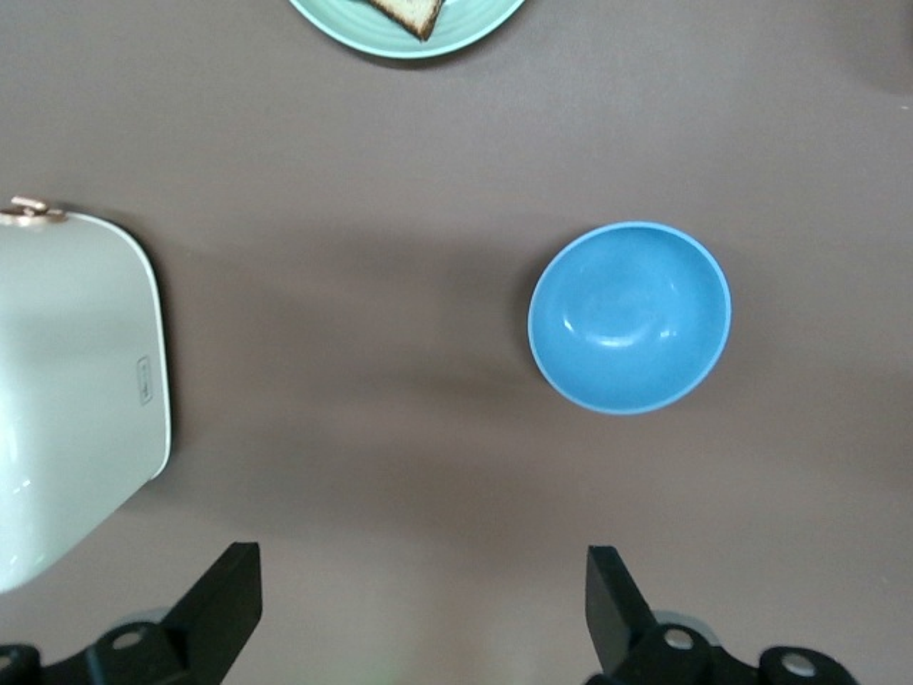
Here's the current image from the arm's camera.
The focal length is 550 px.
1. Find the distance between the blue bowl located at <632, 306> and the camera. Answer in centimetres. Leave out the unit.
41.3
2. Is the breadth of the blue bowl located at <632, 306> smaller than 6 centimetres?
no
